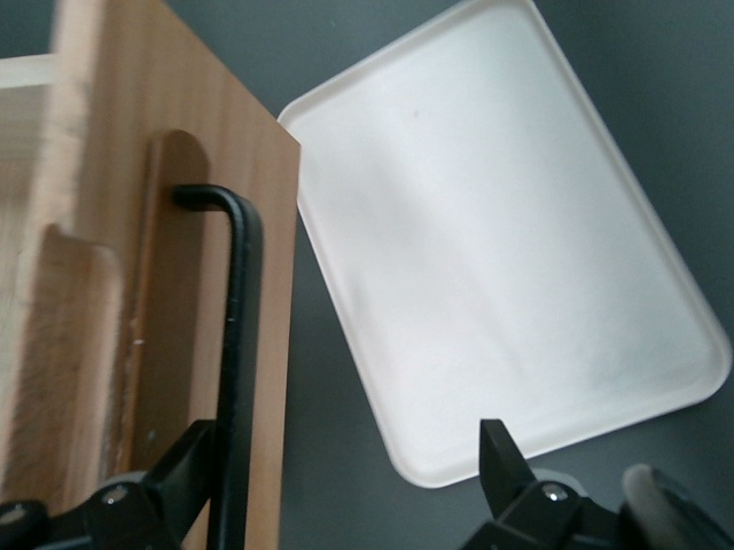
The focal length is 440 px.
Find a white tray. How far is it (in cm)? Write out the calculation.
Location: (510, 283)
Opposite edges: (422, 27), (574, 441)
Size in pixels = sqrt((574 - 422)^2 + (441 - 27)^2) = 441 px
Actual size: about 39.6 cm
Distance from the camera = focal length * actual size / size in pixels = 440 * 39.6 / 441 = 39.5 cm
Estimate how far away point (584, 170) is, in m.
0.368
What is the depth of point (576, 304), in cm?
36.0
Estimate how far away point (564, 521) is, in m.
0.085
